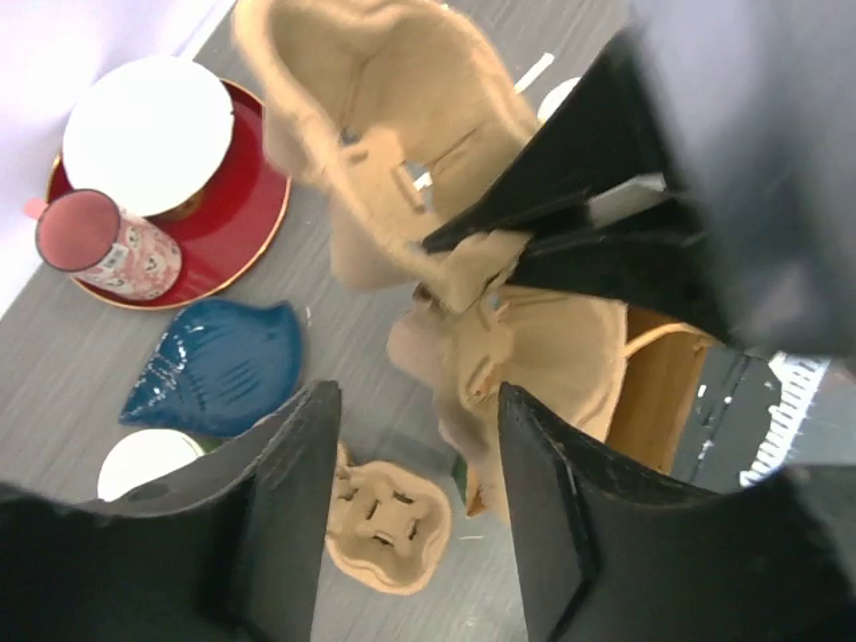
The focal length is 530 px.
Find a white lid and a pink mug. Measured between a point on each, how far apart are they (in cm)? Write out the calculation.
White lid: pixel (147, 139), depth ≈ 62.2 cm
Pink mug: pixel (90, 240), depth ≈ 50.2 cm
Gap across the image ≈ 14.0 cm
Depth gap = 62.2 - 50.2 = 12.0 cm
Straight-line distance = √(gap across the image² + depth gap²) = √(14.0² + 12.0²) = 18.4 cm
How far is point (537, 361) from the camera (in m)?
0.220
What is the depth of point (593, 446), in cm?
9.4
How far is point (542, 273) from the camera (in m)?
0.143
